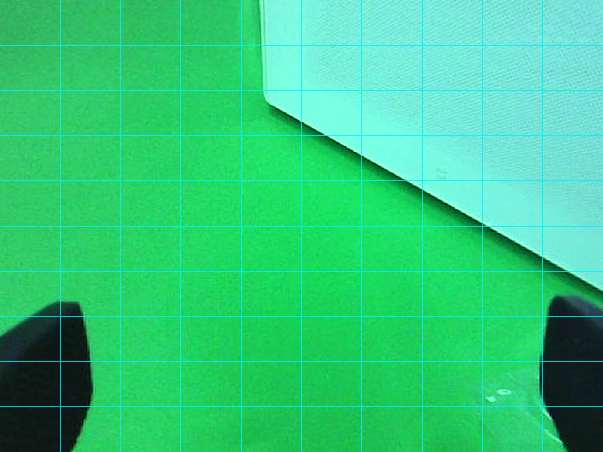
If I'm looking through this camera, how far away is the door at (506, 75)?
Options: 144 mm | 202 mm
202 mm
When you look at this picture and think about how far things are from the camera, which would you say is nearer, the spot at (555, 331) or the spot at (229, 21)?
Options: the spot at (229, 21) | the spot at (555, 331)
the spot at (555, 331)
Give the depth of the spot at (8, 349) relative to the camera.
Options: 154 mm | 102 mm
102 mm
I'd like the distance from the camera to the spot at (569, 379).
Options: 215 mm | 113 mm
113 mm
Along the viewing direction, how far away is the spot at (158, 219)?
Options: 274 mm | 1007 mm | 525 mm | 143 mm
274 mm
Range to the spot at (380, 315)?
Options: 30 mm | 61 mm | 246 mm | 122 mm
246 mm
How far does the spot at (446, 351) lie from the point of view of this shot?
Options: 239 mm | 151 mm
239 mm
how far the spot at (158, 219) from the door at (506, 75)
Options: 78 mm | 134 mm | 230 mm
134 mm
